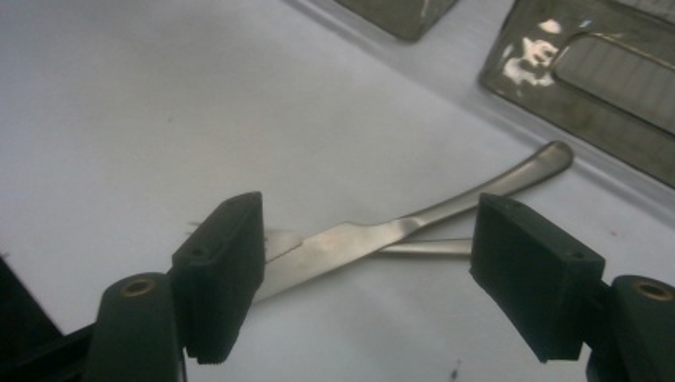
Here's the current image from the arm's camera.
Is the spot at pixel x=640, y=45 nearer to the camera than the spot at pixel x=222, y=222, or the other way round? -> The spot at pixel x=222, y=222.
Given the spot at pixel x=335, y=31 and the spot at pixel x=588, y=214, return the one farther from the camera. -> The spot at pixel x=335, y=31.
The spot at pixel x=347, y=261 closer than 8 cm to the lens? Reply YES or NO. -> NO.
